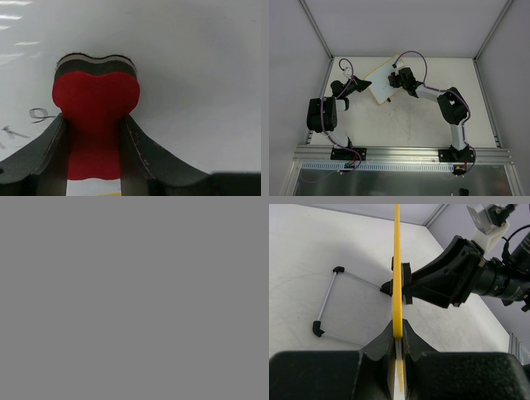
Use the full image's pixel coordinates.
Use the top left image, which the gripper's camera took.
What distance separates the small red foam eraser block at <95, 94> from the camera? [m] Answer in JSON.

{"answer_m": 0.126}

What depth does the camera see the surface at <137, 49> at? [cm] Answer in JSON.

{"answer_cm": 14.1}

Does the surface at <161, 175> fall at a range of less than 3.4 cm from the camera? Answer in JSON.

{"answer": false}

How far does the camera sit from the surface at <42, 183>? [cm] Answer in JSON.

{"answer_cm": 6.9}

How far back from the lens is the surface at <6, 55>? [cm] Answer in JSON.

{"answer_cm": 12.7}

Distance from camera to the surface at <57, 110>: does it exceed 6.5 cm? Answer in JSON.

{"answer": true}

